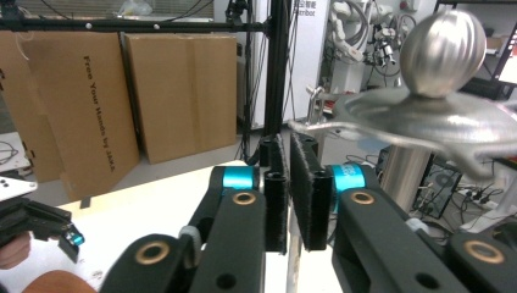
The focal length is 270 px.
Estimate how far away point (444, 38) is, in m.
0.111
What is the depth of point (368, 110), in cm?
13.1
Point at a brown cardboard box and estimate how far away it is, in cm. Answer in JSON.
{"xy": [183, 64], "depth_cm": 180.6}
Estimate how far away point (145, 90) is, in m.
1.727
